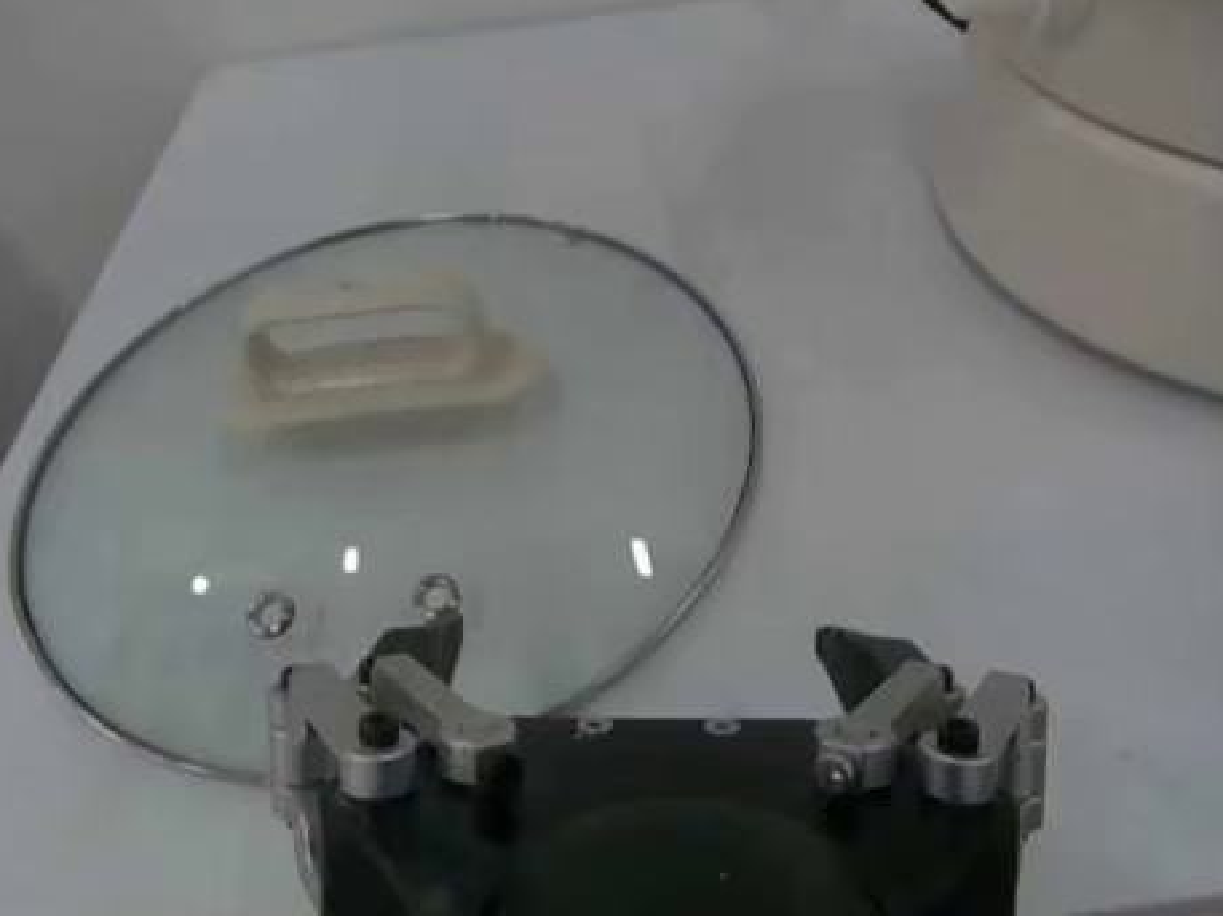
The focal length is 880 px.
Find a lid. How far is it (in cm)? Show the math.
Pixel: (434, 421)
Edges: (17, 574), (756, 396)
Size in the image = √((756 − 17)² + (574 − 396)²) = 760 px
True size ≈ 28.0 cm
Distance = focal length × true size ÷ size in the image = 880 × 28.0 ÷ 760 = 32.4 cm
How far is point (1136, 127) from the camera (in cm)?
28.9
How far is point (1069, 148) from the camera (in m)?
0.31
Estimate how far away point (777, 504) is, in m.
0.31
